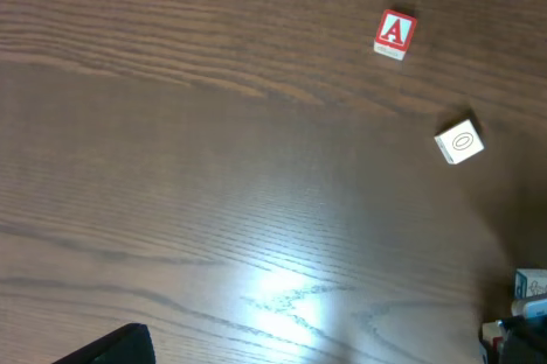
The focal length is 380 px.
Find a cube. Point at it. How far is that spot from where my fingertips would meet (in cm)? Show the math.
Where the fingertips would meet: at (319, 344), depth ~ 9.5 cm
Cube: at (458, 141), depth ~ 34.3 cm
Ahead = object depth - fingertip depth = 34.3 - 9.5 = 24.8 cm
Right of the fingertips ~ 12.4 cm
Down from the fingertips ~ -9.6 cm
Straight-line distance = sqrt(ahead**2 + right**2 + down**2) = sqrt(24.8**2 + 12.4**2 + (-9.6)**2) = 29.3 cm
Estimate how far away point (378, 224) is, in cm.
39.2
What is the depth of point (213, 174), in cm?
40.1
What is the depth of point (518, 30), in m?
0.352
